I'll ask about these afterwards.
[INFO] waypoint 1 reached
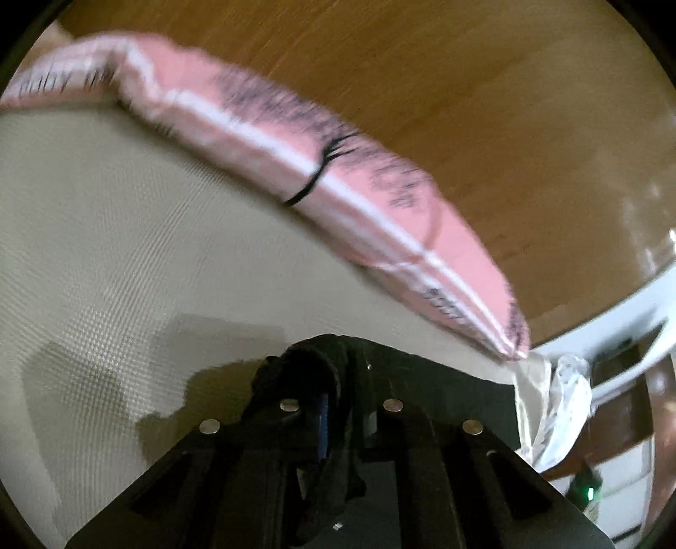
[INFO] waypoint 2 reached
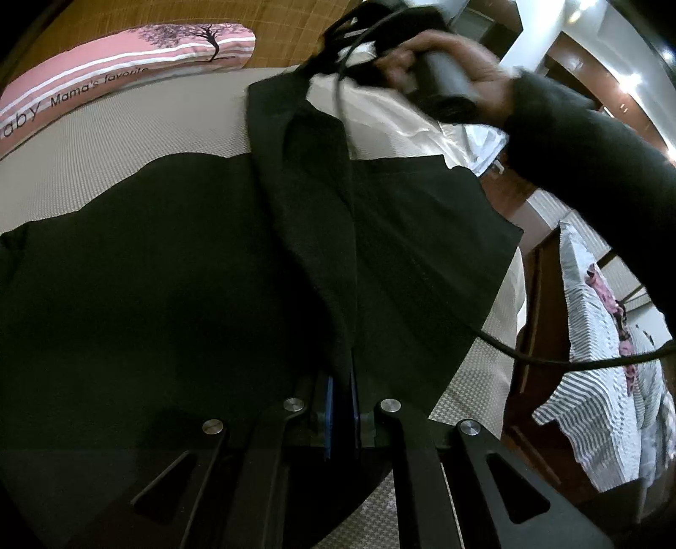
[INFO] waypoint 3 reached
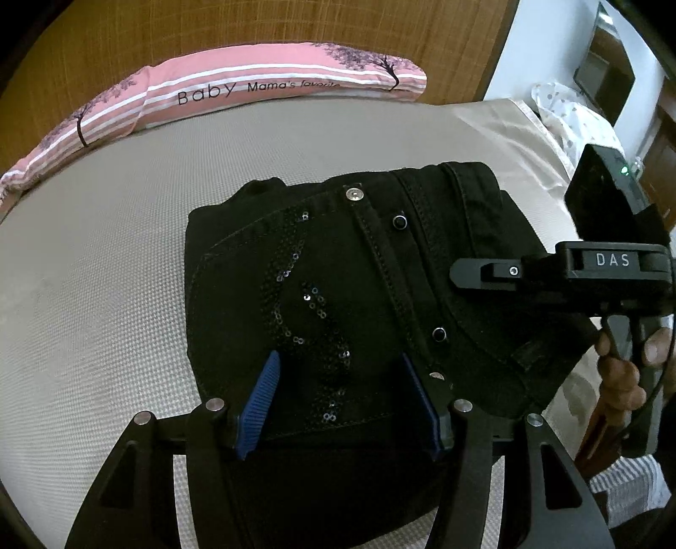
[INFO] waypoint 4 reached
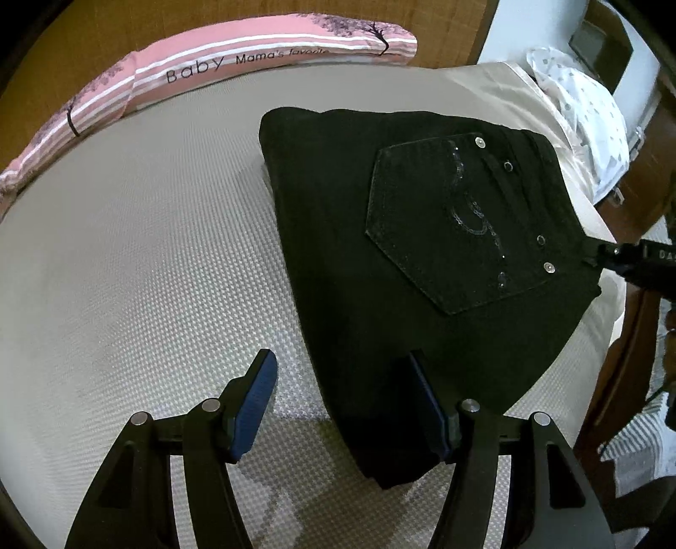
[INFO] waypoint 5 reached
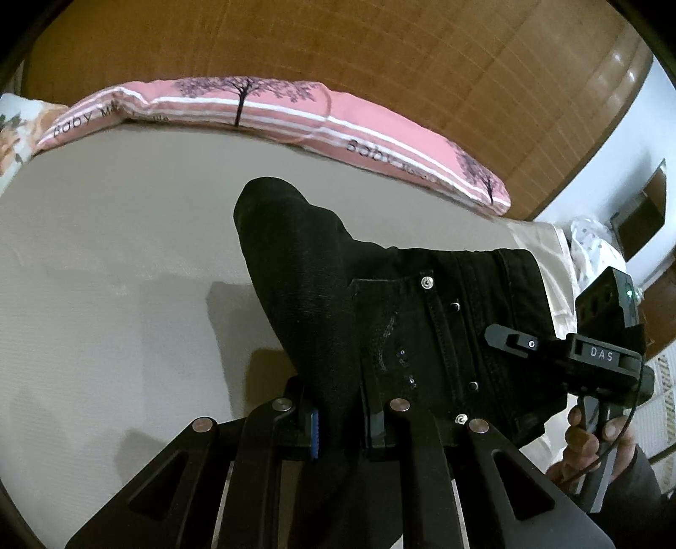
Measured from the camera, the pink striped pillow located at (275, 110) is 33.1 centimeters away.
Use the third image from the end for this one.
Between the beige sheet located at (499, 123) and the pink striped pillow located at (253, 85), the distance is 71.4 centimeters.
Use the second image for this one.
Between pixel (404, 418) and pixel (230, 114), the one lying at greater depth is pixel (230, 114).
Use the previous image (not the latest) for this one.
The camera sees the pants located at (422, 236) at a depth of 13.8 centimeters.
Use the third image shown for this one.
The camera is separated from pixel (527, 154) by 55.6 centimeters.
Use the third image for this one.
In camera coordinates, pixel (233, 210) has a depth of 15.7 centimeters.
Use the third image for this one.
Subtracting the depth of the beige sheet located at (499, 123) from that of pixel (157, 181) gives -36.4 centimeters.
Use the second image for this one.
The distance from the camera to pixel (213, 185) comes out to 14.9 centimeters.
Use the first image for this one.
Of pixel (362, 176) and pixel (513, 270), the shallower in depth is pixel (362, 176).
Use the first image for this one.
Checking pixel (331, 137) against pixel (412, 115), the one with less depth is pixel (331, 137).
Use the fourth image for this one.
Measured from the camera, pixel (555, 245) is 15.0 centimeters away.
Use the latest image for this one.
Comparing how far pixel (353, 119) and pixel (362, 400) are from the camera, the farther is pixel (353, 119).
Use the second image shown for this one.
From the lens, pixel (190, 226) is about 13.0 centimeters away.
